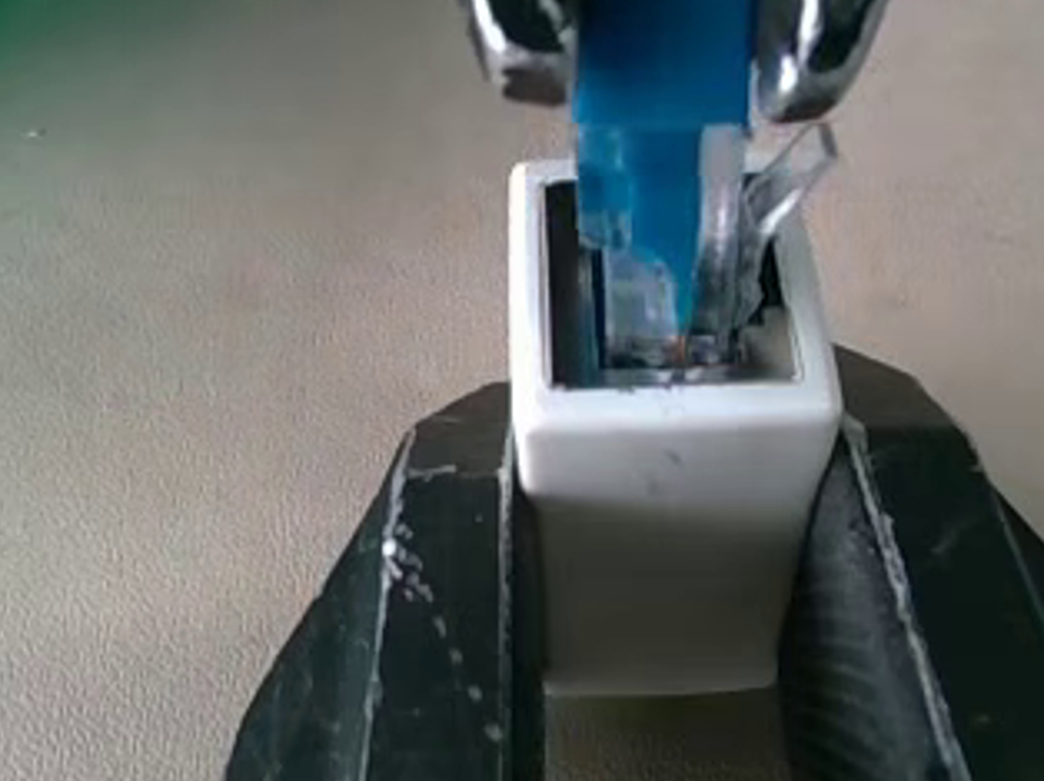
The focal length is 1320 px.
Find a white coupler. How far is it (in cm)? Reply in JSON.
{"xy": [676, 503], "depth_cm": 7.7}
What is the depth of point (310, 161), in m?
0.127
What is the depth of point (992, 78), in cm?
12.7
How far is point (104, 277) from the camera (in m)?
0.120
